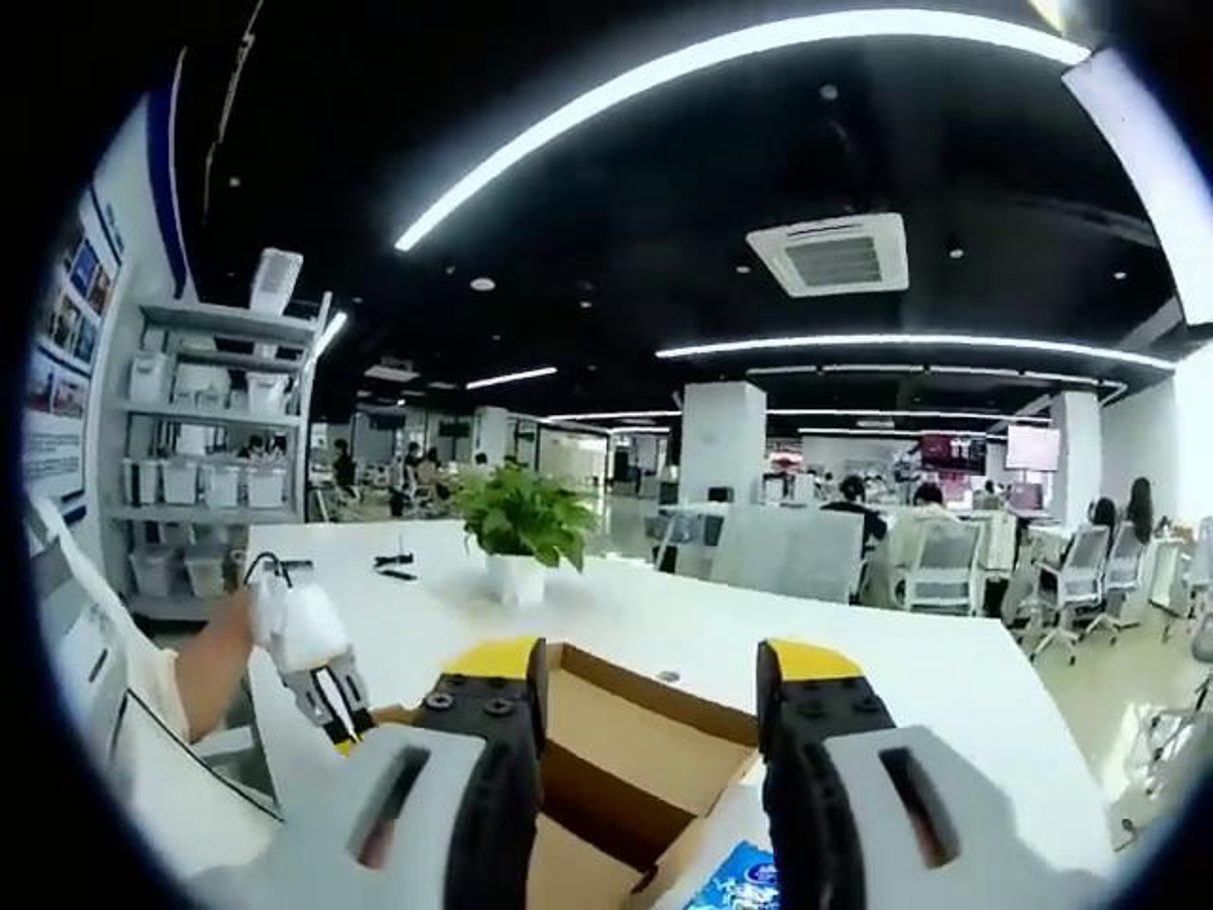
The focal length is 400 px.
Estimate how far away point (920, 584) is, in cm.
189.5
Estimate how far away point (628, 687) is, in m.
0.436
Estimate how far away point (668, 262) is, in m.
2.752
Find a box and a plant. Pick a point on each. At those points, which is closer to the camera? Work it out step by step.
Box: at (641, 759), depth ≈ 29.5 cm
Plant: at (520, 512), depth ≈ 84.7 cm
Depths: 29.5 < 84.7
Closer to the camera: box
